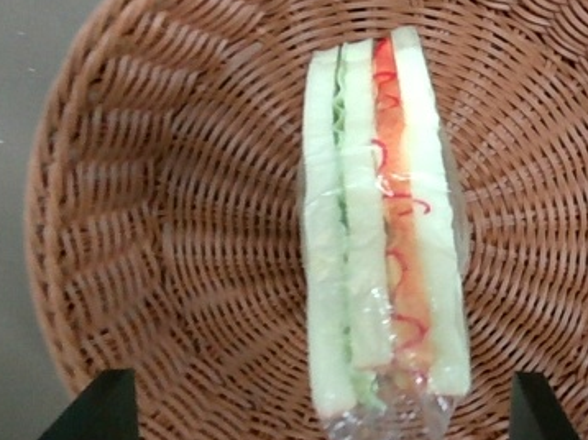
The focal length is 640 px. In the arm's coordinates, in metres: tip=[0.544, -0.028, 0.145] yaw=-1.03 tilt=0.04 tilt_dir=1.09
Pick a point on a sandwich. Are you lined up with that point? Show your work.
Sandwich: pixel (380, 237)
Where the gripper would land: (335, 347)
Offset right in the picture ≈ 0.013 m
Offset up in the picture ≈ 0.029 m
Picture right, in the arm's axes = (cos(yaw), sin(yaw)) = (cos(-1.03), sin(-1.03)) = (0.515, -0.857)
Picture up, in the arm's axes = (-sin(yaw), cos(yaw)) = (0.857, 0.515)
Move = offset right * picture right + offset up * picture up = 0.013 * (0.515, -0.857) + 0.029 * (0.857, 0.515) = (0.032, 0.004) m
Target = tip + move = (0.544, -0.028) + (0.032, 0.004) = (0.576, -0.024) m
Length of the move = sqrt(0.032^2 + 0.004^2) = 0.032 m
Lined up (within 0.02 m)? 0.032 >= 0.02, so no
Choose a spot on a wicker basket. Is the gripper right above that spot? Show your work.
Wicker basket: pixel (585, 187)
Where the gripper would land: (335, 347)
Offset right in the picture ≈ 0.105 m
Offset up in the picture ≈ 0.030 m
Picture right, in the arm's axes = (cos(yaw), sin(yaw)) = (cos(-1.03), sin(-1.03)) = (0.515, -0.857)
Picture up, in the arm's axes = (-sin(yaw), cos(yaw)) = (0.857, 0.515)
Move = offset right * picture right + offset up * picture up = 0.105 * (0.515, -0.857) + 0.030 * (0.857, 0.515) = (0.080, -0.075) m
Target = tip + move = (0.544, -0.028) + (0.080, -0.075) = (0.624, -0.103) m
Length of the move = sqrt(0.080^2 + (-0.075)^2) = 0.110 m
Lined up (within 0.02 m)? 0.110 >= 0.02, so no
